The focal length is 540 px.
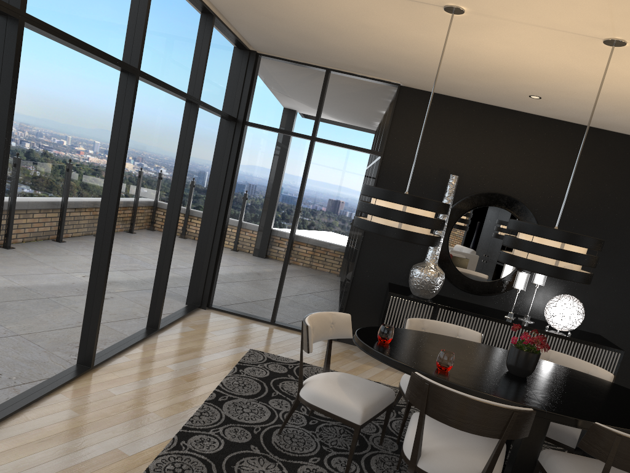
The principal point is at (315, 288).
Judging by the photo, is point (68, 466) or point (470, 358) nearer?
point (68, 466)

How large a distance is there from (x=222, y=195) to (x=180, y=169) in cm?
114

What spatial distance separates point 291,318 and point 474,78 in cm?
299

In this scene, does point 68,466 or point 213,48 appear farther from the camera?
point 213,48

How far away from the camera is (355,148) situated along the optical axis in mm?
5546

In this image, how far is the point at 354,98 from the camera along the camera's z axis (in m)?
5.52

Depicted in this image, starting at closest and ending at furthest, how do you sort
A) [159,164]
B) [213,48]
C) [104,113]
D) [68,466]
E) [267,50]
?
[68,466] < [104,113] < [159,164] < [213,48] < [267,50]

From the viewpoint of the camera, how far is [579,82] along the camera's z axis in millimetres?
3932

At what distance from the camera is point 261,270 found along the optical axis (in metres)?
5.94

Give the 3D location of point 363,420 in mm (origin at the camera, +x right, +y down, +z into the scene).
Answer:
(284, 763, 3150)

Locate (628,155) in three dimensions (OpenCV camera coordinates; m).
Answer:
(3.06, -1.30, 5.30)

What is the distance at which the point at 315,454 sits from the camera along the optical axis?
3.36m

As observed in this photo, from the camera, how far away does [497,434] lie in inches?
105

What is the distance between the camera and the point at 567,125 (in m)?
5.32

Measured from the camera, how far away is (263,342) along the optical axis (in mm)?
5334

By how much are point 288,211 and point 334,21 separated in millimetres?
2260

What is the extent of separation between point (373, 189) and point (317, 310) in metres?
2.95

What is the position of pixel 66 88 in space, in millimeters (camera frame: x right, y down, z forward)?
(-1309, -1049, 2858)

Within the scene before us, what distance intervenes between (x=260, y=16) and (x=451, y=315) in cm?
308

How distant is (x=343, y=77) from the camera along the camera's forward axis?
18.0 ft

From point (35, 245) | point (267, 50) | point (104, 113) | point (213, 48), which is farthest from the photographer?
point (267, 50)

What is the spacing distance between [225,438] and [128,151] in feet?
6.57

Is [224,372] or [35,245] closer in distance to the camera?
[35,245]
